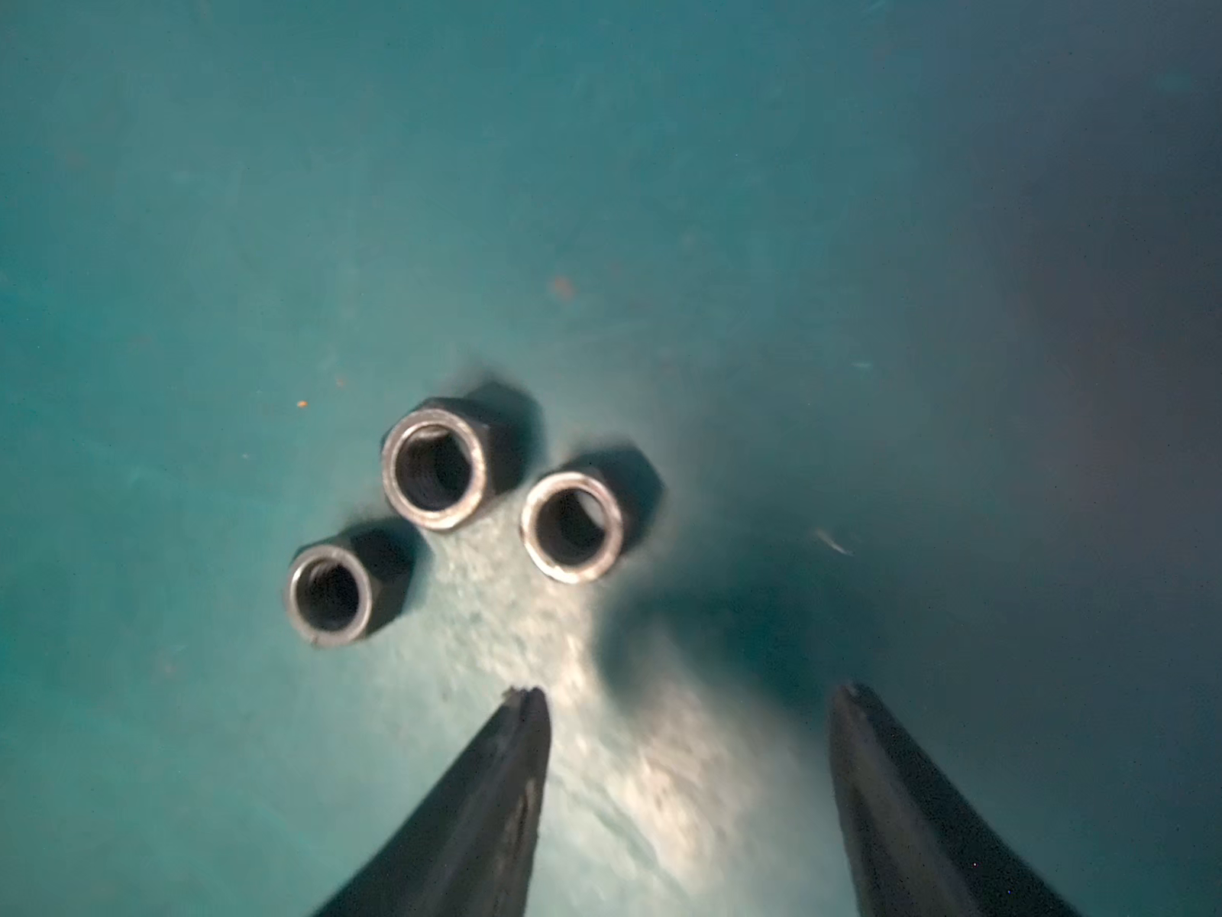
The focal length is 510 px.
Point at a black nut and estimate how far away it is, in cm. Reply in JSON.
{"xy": [349, 575], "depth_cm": 11.4}
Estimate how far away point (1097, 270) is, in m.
0.100
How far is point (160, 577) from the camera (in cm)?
12.3
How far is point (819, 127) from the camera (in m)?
0.105
